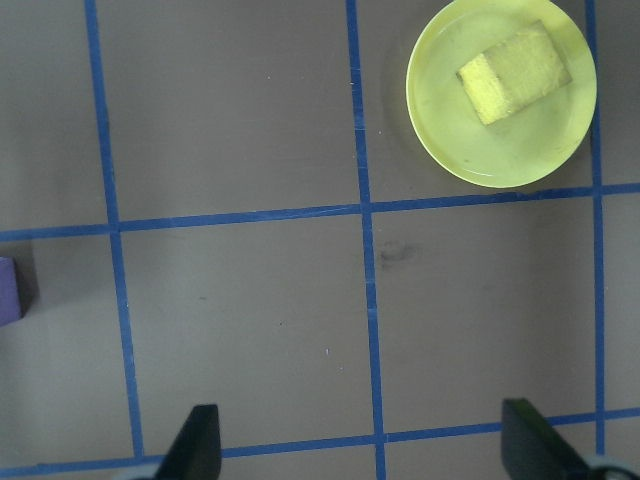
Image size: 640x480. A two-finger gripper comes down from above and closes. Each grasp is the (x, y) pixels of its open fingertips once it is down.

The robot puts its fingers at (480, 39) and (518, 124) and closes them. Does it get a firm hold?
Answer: Yes

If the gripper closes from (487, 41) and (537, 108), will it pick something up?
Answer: Yes

